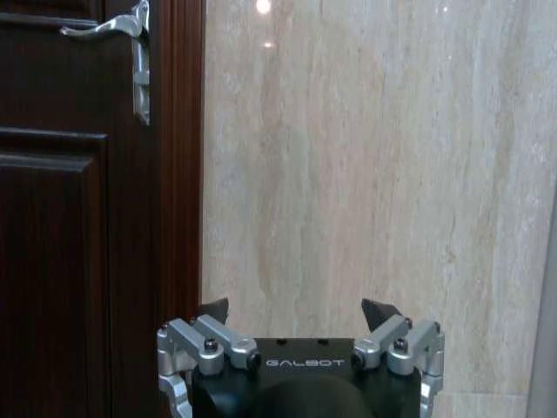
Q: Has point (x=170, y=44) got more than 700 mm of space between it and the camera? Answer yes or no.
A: No.
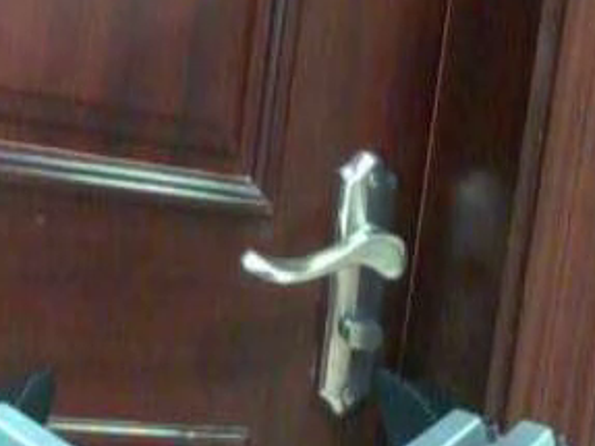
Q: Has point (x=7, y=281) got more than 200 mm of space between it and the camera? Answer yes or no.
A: Yes.
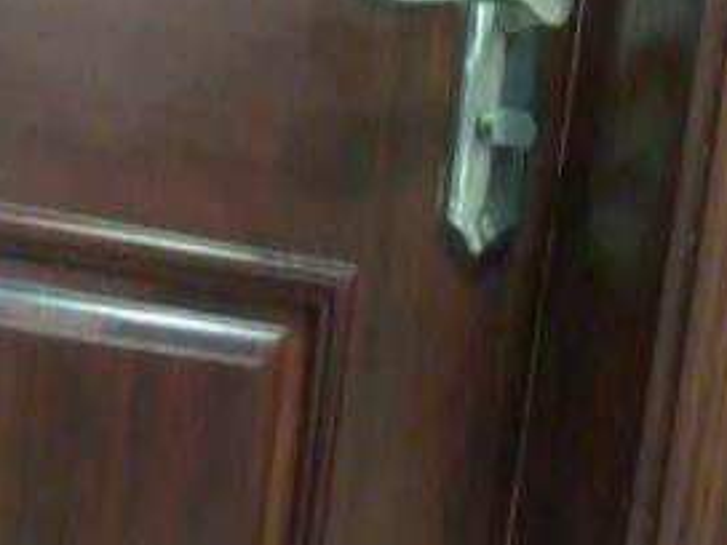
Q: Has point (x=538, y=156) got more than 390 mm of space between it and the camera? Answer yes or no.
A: Yes.
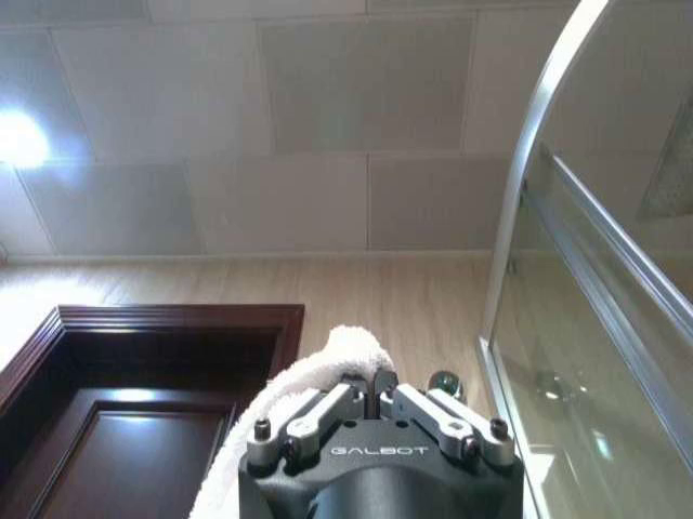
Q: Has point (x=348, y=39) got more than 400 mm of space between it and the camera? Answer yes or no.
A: Yes.
